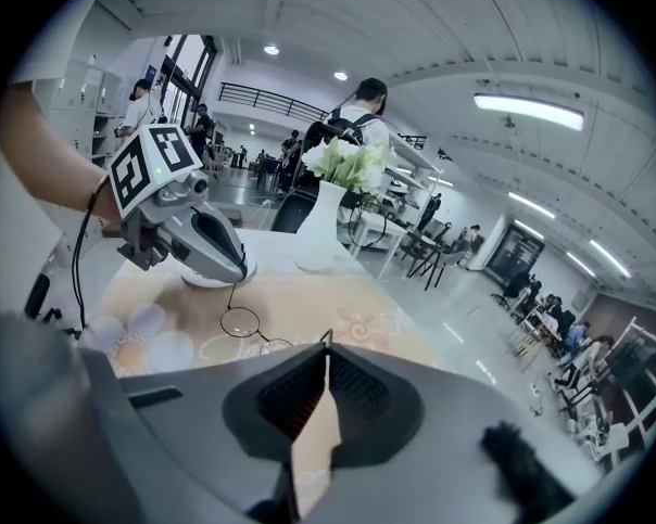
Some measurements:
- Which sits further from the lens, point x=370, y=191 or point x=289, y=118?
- Point x=289, y=118.
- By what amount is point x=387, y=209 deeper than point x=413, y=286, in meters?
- 0.38 metres.
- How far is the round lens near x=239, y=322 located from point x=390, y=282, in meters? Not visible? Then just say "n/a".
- 2.27 metres.
